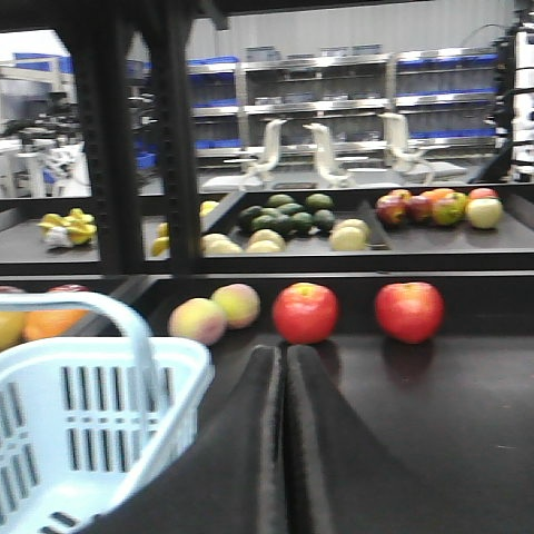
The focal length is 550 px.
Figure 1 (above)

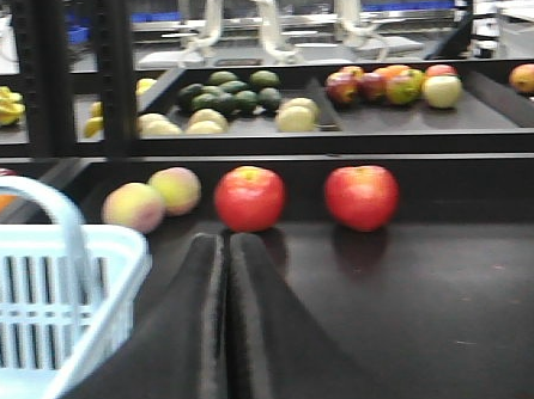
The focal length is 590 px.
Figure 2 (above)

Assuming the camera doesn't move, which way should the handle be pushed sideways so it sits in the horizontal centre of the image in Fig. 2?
Right.
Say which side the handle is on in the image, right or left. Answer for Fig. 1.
Left.
